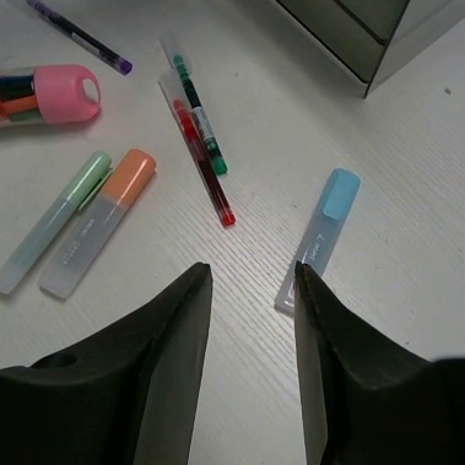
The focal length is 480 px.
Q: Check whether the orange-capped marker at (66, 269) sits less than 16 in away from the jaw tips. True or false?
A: true
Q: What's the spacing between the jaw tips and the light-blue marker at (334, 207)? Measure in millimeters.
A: About 214 mm.
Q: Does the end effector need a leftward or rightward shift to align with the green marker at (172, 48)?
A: It's left for the green marker at (172, 48).
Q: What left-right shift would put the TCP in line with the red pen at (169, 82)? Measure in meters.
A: I'd say 0.080 m to the left.
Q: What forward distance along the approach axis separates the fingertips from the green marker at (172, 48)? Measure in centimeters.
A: Approx. 28.9 cm.
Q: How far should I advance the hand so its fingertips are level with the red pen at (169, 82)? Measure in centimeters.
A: 25.6 cm ahead.
